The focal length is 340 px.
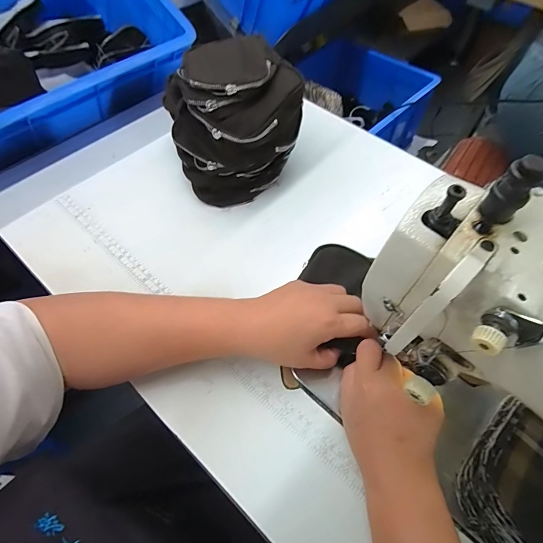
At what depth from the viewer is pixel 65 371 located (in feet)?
1.062

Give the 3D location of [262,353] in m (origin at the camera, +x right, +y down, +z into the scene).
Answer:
(-0.009, 0.081, 0.335)

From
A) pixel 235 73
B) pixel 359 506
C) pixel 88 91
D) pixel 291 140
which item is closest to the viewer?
pixel 359 506

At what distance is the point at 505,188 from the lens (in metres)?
0.188

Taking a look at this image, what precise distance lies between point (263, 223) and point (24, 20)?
0.571 metres

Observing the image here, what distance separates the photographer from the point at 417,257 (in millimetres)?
208

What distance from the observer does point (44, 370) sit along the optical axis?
0.947 ft

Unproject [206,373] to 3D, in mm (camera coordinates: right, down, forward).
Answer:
(-70, 110, 367)

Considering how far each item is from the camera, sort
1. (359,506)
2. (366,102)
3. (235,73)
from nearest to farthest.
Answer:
(359,506) → (235,73) → (366,102)

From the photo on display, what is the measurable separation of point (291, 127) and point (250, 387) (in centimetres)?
33.2

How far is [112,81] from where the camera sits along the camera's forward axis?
1.800 ft

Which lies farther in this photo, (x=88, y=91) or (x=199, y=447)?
(x=88, y=91)

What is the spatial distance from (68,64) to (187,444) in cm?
66.9

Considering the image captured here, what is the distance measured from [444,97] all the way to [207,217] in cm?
134.7

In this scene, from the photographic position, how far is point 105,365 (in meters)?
0.327

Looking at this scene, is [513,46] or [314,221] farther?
[513,46]

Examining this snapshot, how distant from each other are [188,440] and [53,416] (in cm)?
12.4

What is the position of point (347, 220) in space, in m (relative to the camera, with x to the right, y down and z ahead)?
(0.112, -0.075, 0.506)

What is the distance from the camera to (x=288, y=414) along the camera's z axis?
1.147 ft

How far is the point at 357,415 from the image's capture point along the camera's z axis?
29.6cm

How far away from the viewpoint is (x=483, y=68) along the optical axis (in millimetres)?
1289

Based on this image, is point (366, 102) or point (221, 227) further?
point (366, 102)

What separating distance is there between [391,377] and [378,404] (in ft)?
0.085
